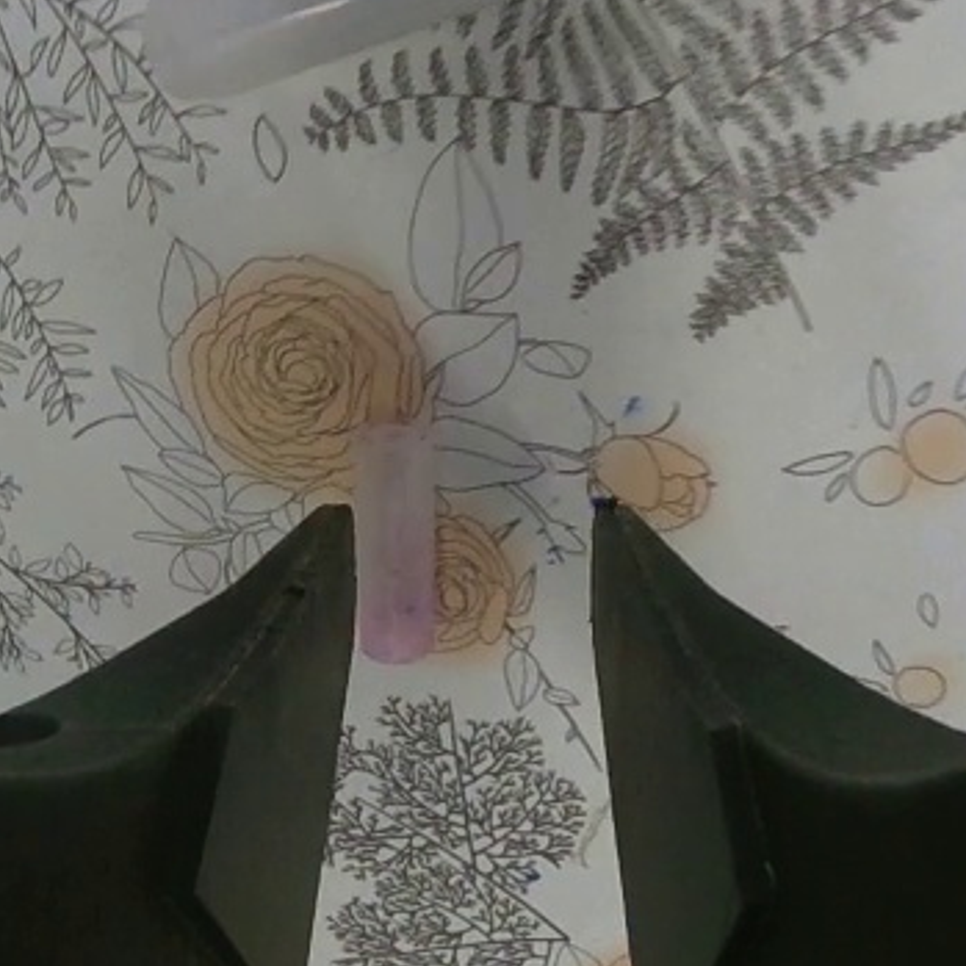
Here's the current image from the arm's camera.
Input: Determine if the small translucent purplish pen cap near (391, 499) is positioned left of the end effector. Answer yes or no.
Output: Yes
